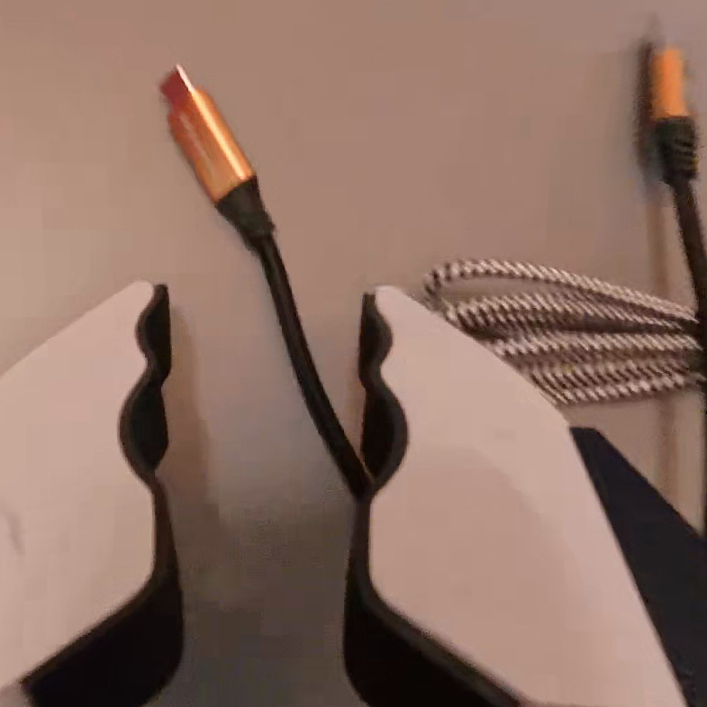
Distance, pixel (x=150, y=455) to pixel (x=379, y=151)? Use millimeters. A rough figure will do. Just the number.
96

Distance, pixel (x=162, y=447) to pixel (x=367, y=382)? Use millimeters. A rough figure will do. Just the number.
36

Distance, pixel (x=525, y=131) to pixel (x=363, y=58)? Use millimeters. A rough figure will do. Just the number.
42

